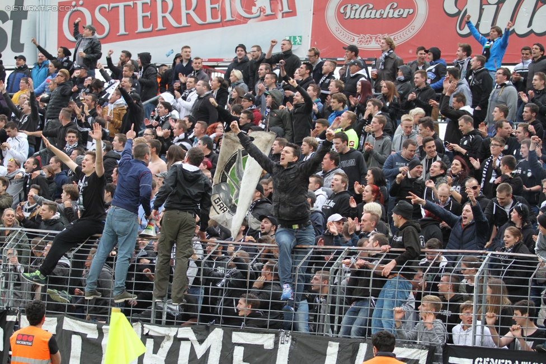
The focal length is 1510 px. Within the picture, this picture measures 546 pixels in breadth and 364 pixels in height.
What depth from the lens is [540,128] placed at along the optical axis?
81.0ft

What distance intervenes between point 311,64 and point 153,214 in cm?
1181

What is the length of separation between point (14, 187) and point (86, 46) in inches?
422

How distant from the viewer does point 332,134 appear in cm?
1747

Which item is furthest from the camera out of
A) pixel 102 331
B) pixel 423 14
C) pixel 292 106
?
pixel 423 14

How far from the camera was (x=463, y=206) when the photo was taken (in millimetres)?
20422

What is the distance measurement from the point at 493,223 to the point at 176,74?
17317 mm

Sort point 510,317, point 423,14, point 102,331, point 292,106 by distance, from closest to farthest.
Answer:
point 510,317
point 102,331
point 292,106
point 423,14

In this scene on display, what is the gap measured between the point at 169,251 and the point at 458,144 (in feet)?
27.0

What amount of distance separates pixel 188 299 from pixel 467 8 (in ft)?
57.7

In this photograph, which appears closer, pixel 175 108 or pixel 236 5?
pixel 175 108

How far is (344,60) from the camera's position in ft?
110

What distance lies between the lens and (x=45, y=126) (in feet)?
109

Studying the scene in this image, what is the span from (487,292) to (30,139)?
1879 cm

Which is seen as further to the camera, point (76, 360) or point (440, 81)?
point (440, 81)

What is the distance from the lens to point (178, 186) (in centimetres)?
1836

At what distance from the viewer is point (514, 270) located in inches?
631

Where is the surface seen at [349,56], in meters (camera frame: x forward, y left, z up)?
(31.66, -1.60, 2.64)

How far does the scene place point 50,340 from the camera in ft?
54.2

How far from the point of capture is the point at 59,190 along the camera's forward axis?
88.8ft

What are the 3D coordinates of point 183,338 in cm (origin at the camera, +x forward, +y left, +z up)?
(1809, 107, -187)

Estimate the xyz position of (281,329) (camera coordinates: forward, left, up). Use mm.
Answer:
(17797, -96, -1737)

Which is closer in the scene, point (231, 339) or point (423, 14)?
point (231, 339)
